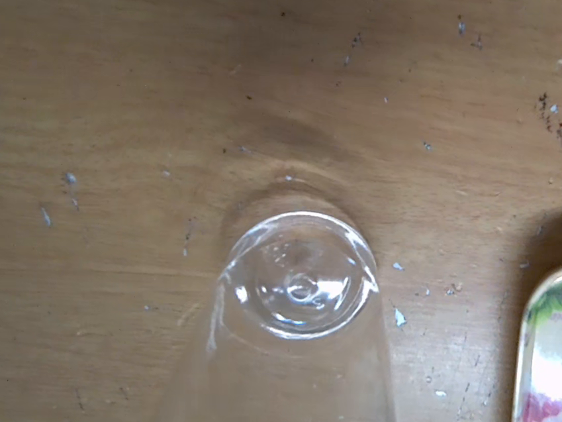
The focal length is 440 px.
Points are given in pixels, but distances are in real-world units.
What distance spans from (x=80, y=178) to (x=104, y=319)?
0.051 meters

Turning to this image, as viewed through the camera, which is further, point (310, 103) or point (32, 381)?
point (32, 381)

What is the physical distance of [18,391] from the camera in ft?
0.719

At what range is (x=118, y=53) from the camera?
170mm

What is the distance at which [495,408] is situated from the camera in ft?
0.559

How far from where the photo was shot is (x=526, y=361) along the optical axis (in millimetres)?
158

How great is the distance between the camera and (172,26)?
0.534 ft

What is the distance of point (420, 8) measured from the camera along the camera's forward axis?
14.0 centimetres

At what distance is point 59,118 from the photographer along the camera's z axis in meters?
0.181

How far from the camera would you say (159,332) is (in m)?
0.198

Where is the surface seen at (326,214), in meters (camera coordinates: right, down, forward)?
(0.017, 0.001, 0.167)

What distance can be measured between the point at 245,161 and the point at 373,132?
46 mm

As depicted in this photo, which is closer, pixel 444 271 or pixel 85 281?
pixel 444 271

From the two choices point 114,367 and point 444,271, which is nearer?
point 444,271

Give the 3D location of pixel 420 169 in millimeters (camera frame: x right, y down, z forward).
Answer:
(50, -14, 154)

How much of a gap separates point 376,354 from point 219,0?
0.433 ft

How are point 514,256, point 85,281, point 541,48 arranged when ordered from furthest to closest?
point 85,281 > point 514,256 > point 541,48

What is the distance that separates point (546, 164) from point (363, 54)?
2.95 inches

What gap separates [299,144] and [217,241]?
4.6cm

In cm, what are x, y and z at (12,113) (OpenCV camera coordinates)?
(-8.2, -3.0, 18.5)

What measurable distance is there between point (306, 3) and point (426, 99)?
4.9 centimetres

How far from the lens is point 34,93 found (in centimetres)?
18.1

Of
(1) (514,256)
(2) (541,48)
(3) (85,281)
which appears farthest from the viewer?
(3) (85,281)
